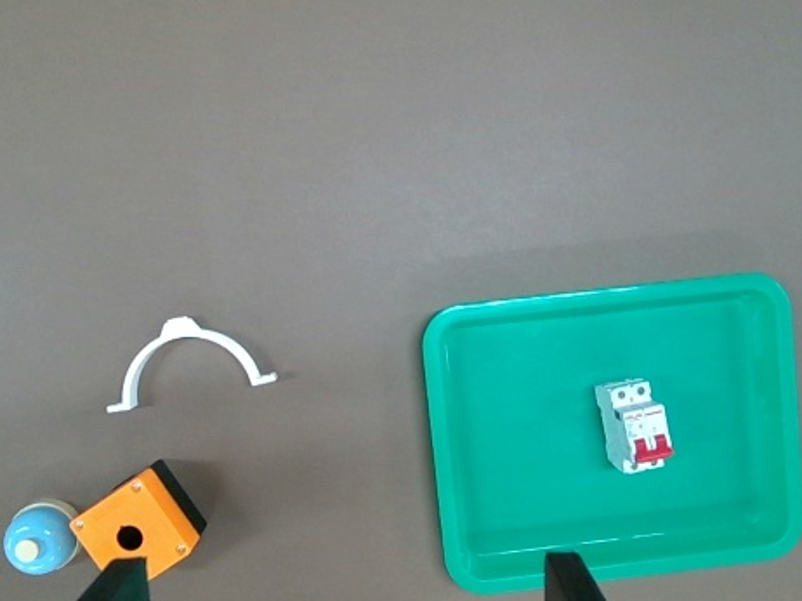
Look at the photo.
<question>How wide does the green tray at [528, 483] measure? Use centimetres. Tell me briefly.</question>
<answer>Somewhere near 33.3 cm.</answer>
<question>In this picture, how far from the camera is the green tray at [528, 483]? Use centimetres. Tell me briefly.</question>
<answer>I'd say 63.0 cm.</answer>
